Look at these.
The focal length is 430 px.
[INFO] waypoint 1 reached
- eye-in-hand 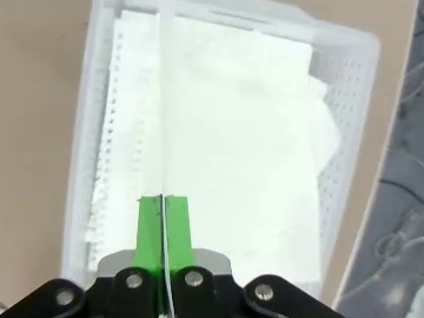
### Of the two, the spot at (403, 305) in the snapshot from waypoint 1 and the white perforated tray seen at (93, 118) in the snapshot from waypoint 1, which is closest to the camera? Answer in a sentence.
Depth-wise, of the spot at (403, 305) in the snapshot from waypoint 1 and the white perforated tray seen at (93, 118) in the snapshot from waypoint 1, the nearer is the white perforated tray seen at (93, 118) in the snapshot from waypoint 1.

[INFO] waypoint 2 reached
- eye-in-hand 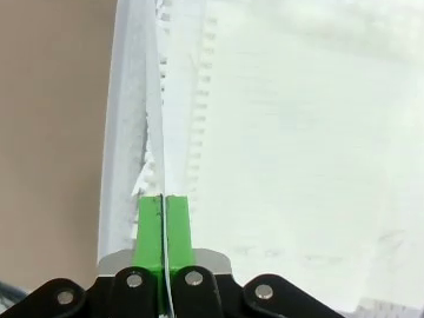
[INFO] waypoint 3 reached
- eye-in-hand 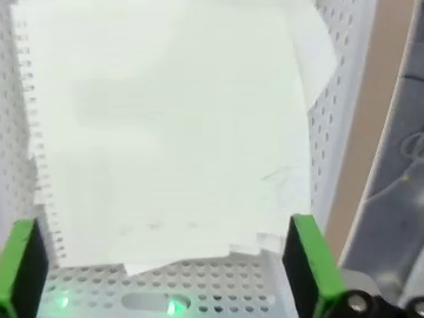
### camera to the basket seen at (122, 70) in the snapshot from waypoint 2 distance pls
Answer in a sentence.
The photo places the basket seen at (122, 70) in the snapshot from waypoint 2 at a depth of 195mm.

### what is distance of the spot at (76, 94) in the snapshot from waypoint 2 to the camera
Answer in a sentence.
The spot at (76, 94) in the snapshot from waypoint 2 is at a depth of 276mm.

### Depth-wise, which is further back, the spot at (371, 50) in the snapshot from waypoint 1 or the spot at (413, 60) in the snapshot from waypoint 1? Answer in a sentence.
In terms of distance to the camera, between the spot at (371, 50) in the snapshot from waypoint 1 and the spot at (413, 60) in the snapshot from waypoint 1 the larger belongs to the spot at (413, 60) in the snapshot from waypoint 1.

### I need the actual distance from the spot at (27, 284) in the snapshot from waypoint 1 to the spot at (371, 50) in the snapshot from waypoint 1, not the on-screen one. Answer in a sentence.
The distance separating the spot at (27, 284) in the snapshot from waypoint 1 and the spot at (371, 50) in the snapshot from waypoint 1 is roughly 382mm.

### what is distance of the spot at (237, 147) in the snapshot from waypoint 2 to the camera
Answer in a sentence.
The camera is separated from the spot at (237, 147) in the snapshot from waypoint 2 by 262mm.

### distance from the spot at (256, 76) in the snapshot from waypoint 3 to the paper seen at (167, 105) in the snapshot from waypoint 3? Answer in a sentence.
The actual distance between the spot at (256, 76) in the snapshot from waypoint 3 and the paper seen at (167, 105) in the snapshot from waypoint 3 is close to 61mm.

